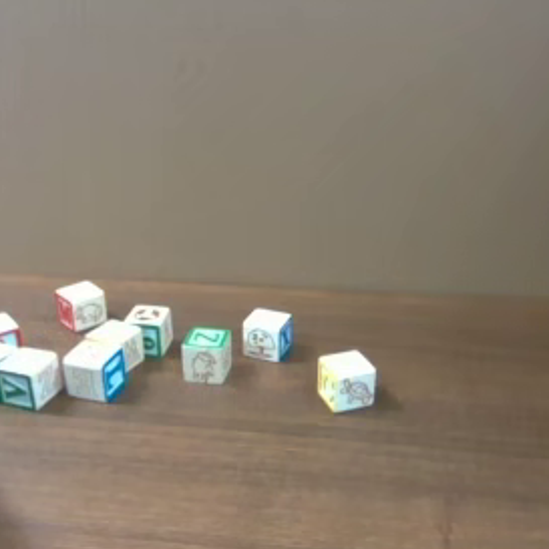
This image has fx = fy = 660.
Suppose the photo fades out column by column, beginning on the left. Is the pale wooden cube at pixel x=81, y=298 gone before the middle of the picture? Yes
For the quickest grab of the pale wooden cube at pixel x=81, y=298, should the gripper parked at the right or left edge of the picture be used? Left
